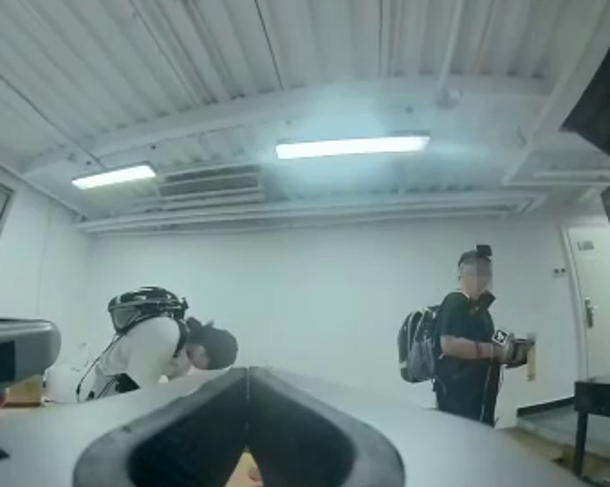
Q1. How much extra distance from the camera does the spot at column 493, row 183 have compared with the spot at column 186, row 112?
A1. 3.2 ft.

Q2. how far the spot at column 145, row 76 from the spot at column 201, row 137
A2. 2.6 ft.

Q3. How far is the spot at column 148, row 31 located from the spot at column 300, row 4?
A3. 3.2 ft.

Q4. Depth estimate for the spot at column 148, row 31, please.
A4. 4.2 ft.

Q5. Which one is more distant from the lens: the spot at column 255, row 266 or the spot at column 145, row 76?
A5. The spot at column 255, row 266.

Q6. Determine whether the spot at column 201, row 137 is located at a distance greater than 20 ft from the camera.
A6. No.

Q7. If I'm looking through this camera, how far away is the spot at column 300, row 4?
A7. 4.2 ft.

